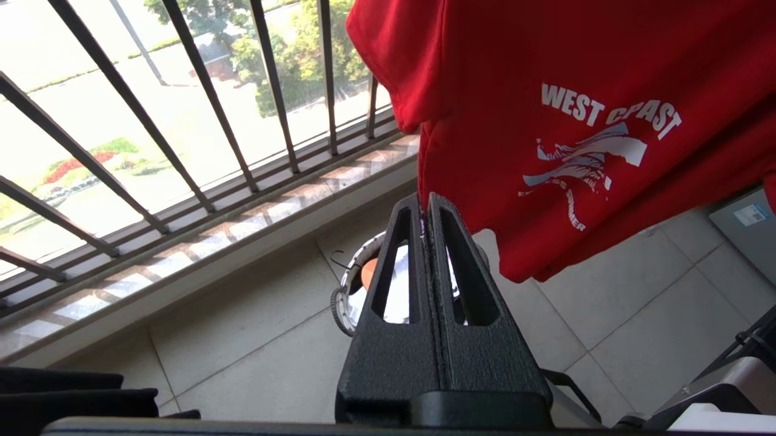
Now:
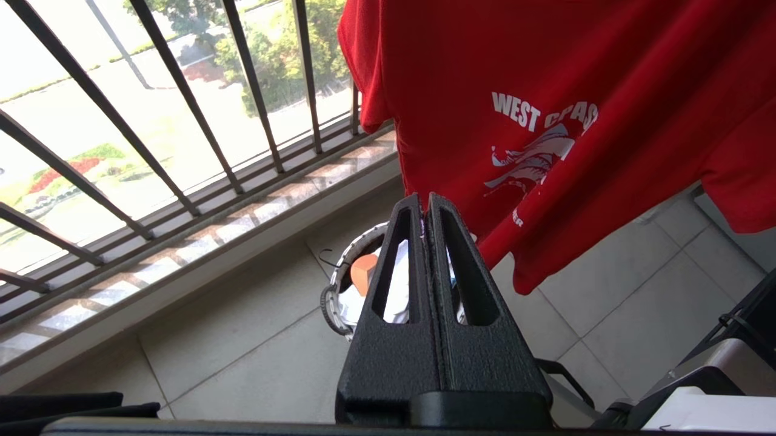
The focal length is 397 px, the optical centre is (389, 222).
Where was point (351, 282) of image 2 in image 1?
[362, 284]
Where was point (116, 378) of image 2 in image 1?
[125, 370]
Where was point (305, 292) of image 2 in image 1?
[314, 292]
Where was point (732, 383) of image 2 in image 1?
[748, 402]
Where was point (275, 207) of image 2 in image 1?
[289, 207]
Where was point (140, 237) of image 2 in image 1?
[156, 231]
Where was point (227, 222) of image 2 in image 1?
[240, 220]
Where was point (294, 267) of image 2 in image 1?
[305, 267]
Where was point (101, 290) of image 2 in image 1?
[115, 282]
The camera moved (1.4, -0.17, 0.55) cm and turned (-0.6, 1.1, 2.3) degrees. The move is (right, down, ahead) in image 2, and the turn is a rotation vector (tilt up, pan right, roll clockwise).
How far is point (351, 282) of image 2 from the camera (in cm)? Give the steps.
In image 1: (362, 284)
Lens distortion: small
With the camera's turn undone = (362, 284) rotated by (0.6, -1.1, -2.3) degrees = (357, 281)
Parallax in x = 357 - 351 = 6 px, too small to triangulate
Depth by eye ~ 113.4 cm
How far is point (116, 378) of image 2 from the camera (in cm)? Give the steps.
In image 1: (125, 370)
Lens distortion: small
With the camera's turn undone = (125, 370) rotated by (0.6, -1.1, -2.3) degrees = (121, 378)
Parallax in x = 121 - 116 = 5 px, too small to triangulate
Depth by eye ~ 121.4 cm
